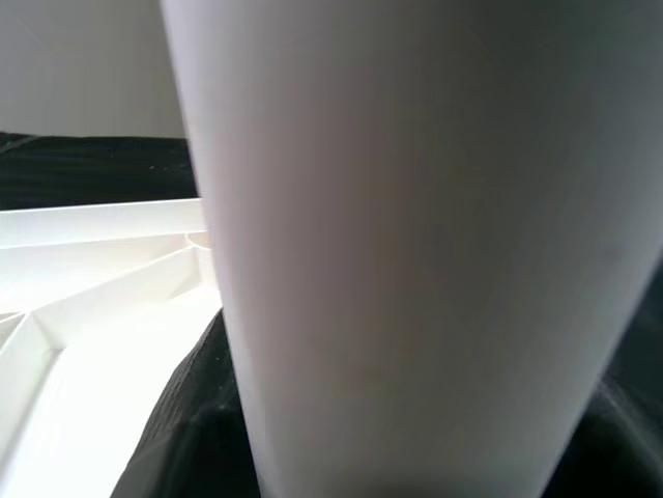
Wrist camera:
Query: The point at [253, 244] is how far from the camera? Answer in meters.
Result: about 0.054 m
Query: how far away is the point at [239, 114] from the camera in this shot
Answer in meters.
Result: about 0.048 m
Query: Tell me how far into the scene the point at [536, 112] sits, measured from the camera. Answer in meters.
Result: about 0.041 m
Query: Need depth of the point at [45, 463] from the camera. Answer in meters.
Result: about 0.180 m
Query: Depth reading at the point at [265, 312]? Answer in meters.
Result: about 0.056 m
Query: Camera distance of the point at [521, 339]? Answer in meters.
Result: about 0.053 m
